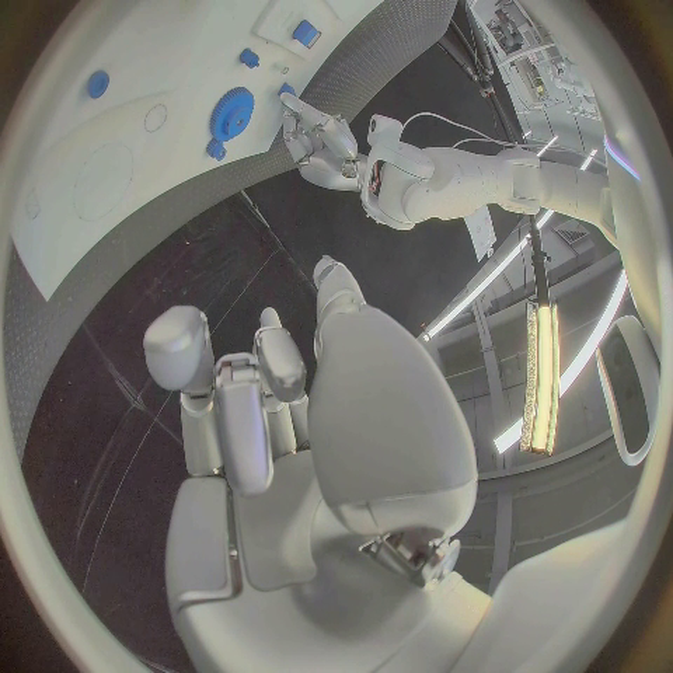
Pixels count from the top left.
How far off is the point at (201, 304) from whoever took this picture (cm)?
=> 67.4 centimeters
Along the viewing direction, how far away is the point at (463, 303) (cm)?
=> 221.9 centimeters
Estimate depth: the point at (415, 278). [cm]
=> 112.3 centimeters
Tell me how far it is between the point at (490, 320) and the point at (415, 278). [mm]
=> 2416 millimeters
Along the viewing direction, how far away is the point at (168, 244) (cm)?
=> 56.3 centimeters
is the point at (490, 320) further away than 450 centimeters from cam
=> No
